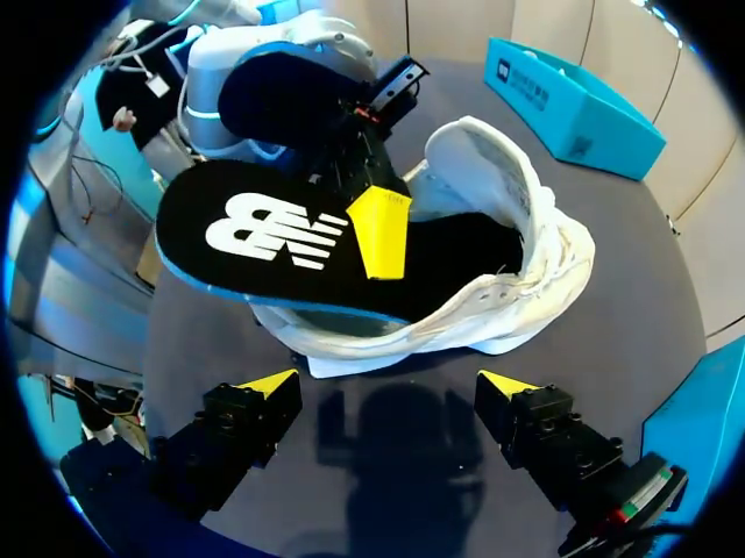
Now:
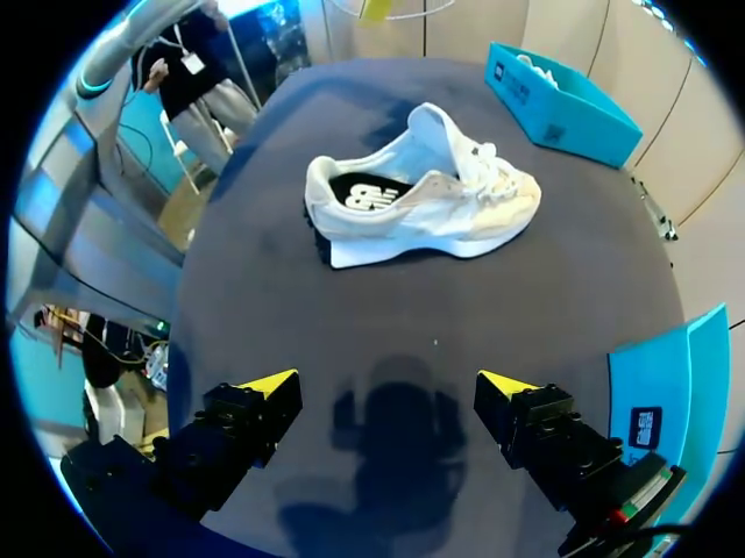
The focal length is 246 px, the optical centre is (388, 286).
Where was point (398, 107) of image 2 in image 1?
hidden
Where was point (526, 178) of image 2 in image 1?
[580, 231]
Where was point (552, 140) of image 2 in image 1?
[577, 154]
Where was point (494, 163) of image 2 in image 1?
[553, 221]
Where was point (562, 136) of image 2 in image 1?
[588, 150]
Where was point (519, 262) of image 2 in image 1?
[564, 342]
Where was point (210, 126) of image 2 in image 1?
[182, 150]
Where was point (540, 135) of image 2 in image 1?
[565, 149]
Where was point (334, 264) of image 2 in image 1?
[319, 378]
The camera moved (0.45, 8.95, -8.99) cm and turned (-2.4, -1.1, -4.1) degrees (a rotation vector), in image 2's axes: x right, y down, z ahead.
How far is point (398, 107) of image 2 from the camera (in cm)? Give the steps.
Match in image 1: hidden, so can't triangulate
Estimated depth ≈ 42.1 cm
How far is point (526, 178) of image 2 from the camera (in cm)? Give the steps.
Match in image 1: (580, 231)
Lens distortion: too large to triangulate
Estimated depth ≈ 24.6 cm
